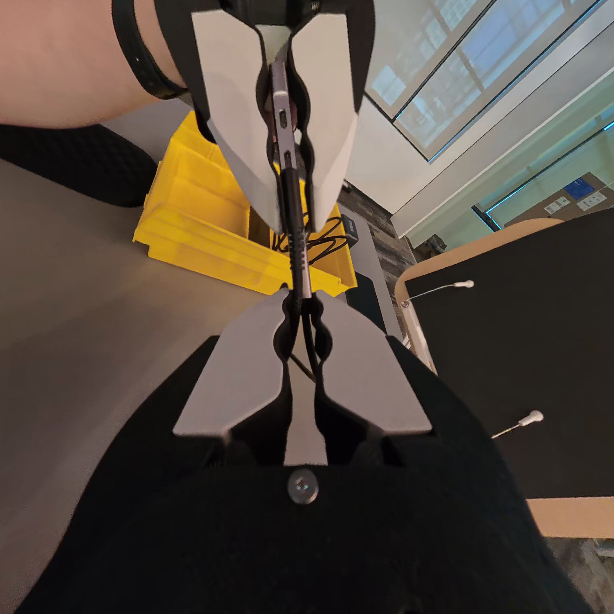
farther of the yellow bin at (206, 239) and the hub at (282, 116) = yellow bin
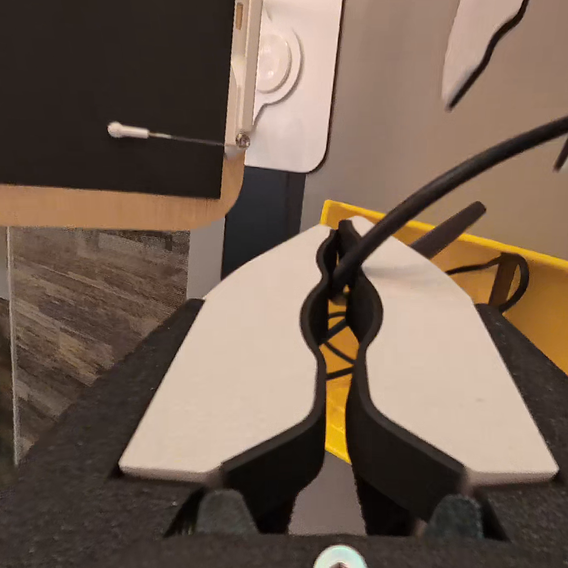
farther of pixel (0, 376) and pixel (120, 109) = pixel (0, 376)
